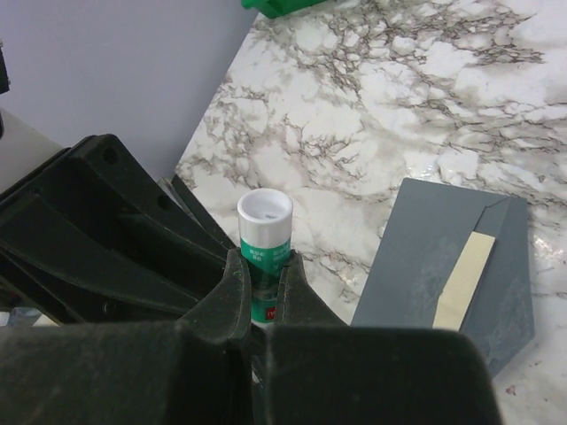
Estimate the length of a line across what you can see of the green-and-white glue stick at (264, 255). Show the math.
True size: about 1.7 cm
Endpoints: (243, 255), (289, 255)
Size in pixels = 289 - 243 = 46 px
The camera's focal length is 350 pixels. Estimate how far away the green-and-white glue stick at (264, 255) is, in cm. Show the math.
Depth = focal length * true size / size in pixels = 350 * 1.7 / 46 = 12.9 cm
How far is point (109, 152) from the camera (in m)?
0.162
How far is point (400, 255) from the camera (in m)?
0.374
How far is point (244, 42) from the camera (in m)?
0.710
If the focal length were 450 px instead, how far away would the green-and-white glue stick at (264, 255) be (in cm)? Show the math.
Depth = focal length * true size / size in pixels = 450 * 1.7 / 46 = 16.6 cm
